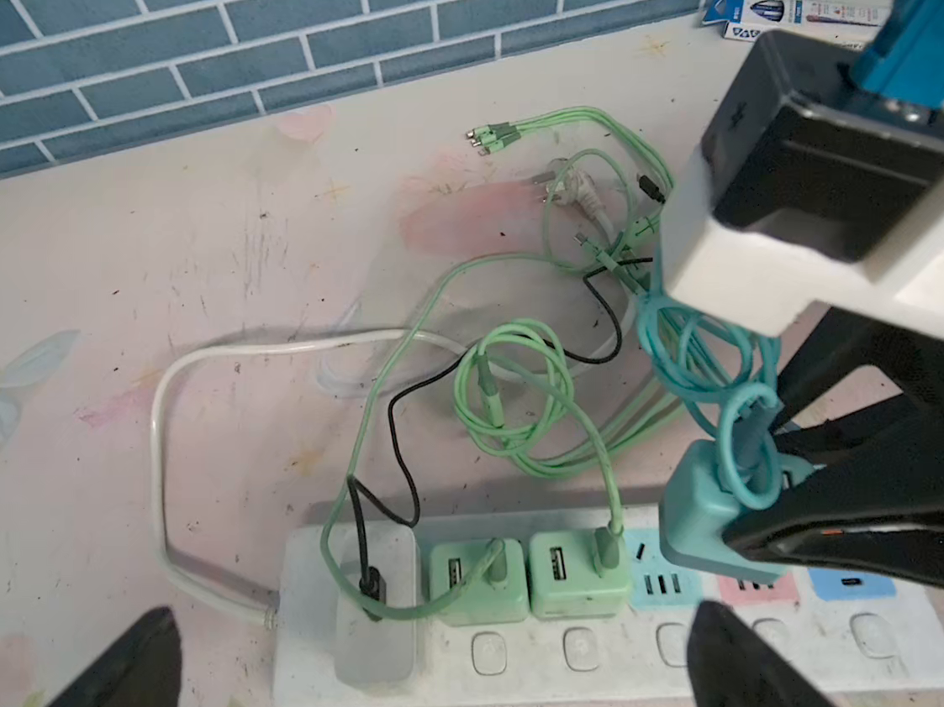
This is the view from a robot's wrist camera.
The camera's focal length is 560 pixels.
Operator: Q: in the gripper's own frame, how should the end effector translate to align with the white power strip seen at (603,664) (inches)? Spell it out.
Robot: right three inches, down six inches
Operator: I'm aiming for the teal plug seen at (696,526): left or right from here?
Robot: right
Operator: The teal plug seen at (696,526): still ahead of the fingertips after they advance 6 inches in the direction they face? Answer yes or no.
Robot: no
Operator: How much further along its pointing direction must the tool tip go to reach the level of the white adapter seen at (377,654) (inches)? Spell it out.
Robot: three inches
